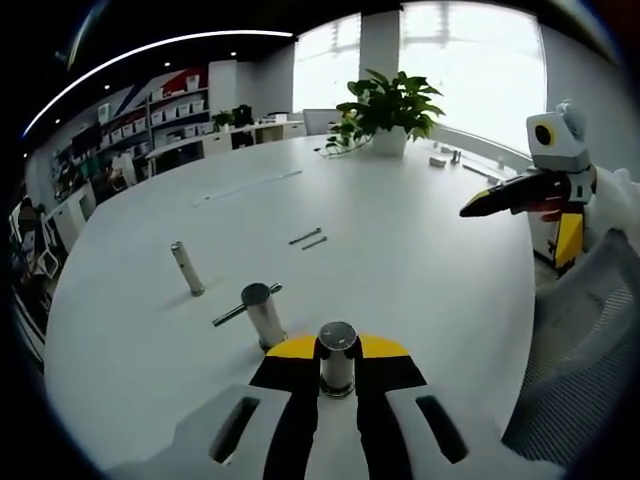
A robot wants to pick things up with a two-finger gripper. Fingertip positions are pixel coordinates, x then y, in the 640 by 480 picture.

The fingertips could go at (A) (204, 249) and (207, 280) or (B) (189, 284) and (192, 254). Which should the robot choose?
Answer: B

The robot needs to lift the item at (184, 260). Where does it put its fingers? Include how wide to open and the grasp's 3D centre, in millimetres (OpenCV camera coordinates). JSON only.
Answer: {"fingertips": [[173, 274], [201, 266]], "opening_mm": 35, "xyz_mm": [-149, 27, 177]}

